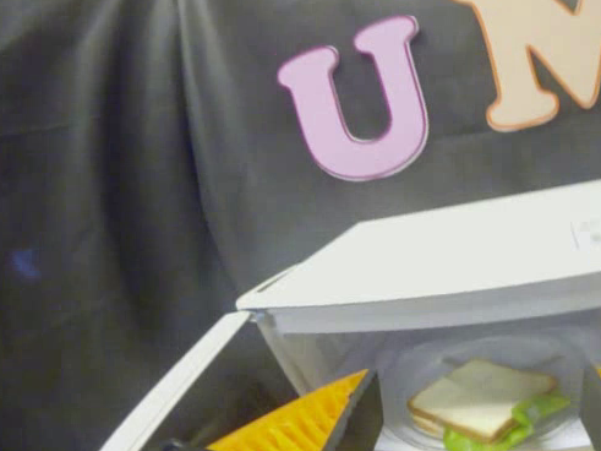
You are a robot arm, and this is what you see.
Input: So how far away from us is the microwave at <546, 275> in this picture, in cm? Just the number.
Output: 20.8
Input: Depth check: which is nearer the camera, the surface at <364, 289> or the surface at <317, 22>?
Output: surface at <364, 289>
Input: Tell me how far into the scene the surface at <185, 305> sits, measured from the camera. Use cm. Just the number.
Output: 89.4
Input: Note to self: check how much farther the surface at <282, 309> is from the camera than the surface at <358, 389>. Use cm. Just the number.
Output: 17.3
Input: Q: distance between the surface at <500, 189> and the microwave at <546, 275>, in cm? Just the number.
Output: 42.3
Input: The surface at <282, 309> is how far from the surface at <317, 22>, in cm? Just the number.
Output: 60.5
